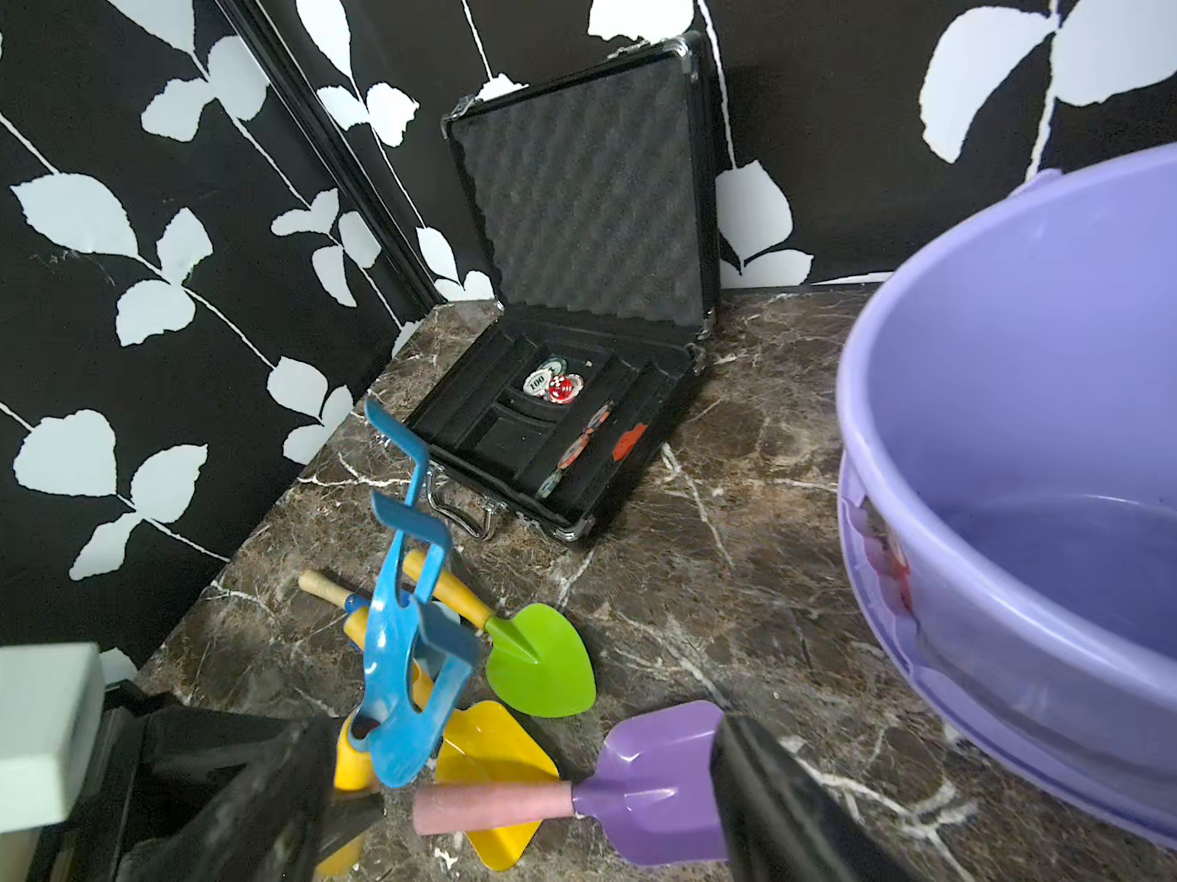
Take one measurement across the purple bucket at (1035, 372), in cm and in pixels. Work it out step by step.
True span ~ 21.2 cm
Edge pixels: (1033, 182), (1033, 782)
Span in the image = 782 - 182 = 600 px
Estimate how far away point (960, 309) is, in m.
0.216
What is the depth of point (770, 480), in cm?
37.7
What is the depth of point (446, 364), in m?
0.701
